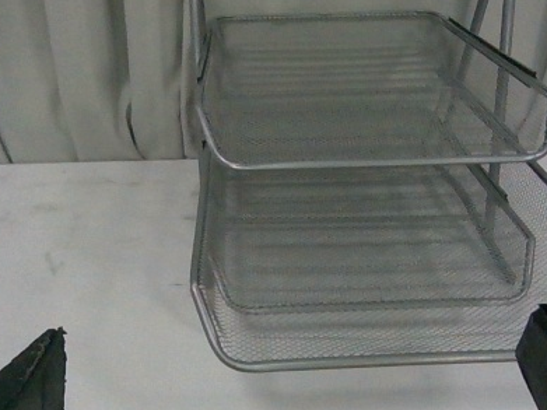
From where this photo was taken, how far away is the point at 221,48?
670 millimetres

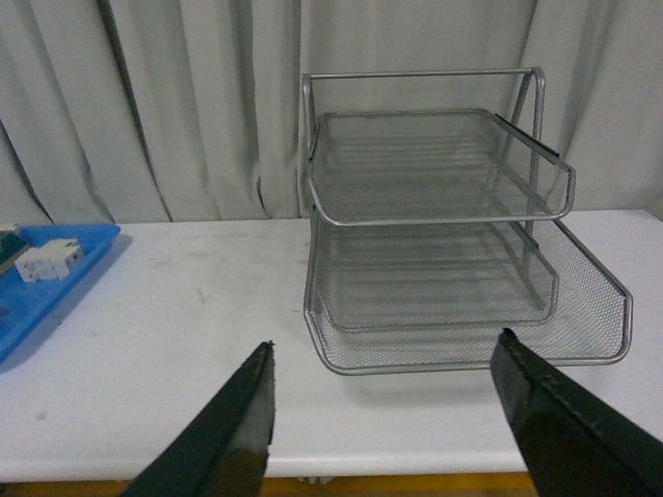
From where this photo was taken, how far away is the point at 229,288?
571 millimetres

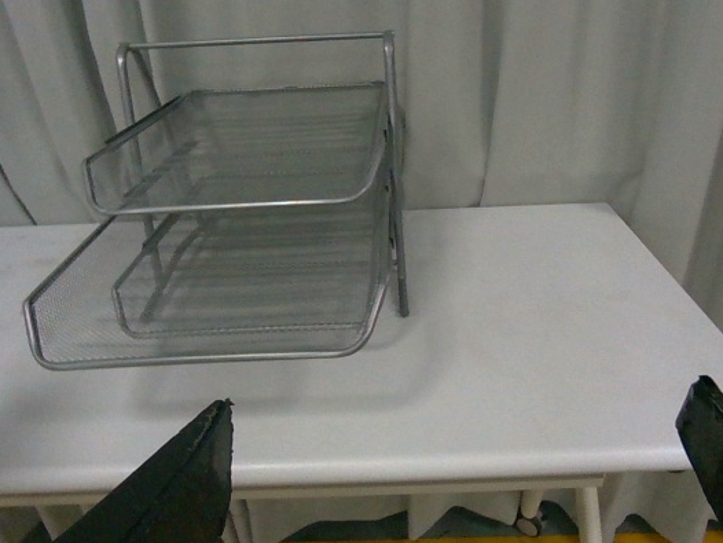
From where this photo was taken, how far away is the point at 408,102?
700 millimetres

